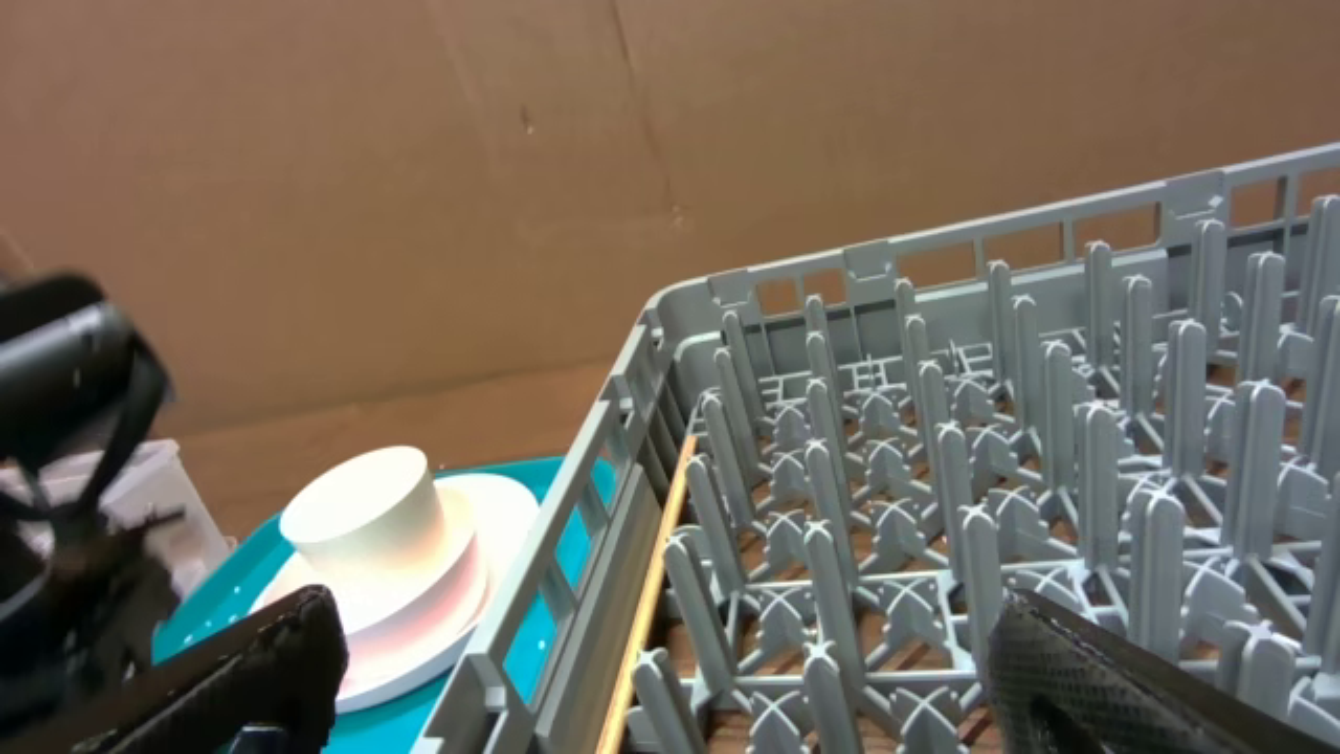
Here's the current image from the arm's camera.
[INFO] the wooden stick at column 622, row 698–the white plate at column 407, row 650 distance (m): 0.126
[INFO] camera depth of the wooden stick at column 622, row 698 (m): 0.277
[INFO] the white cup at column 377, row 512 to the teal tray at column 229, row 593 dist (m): 0.234
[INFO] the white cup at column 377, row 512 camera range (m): 0.332
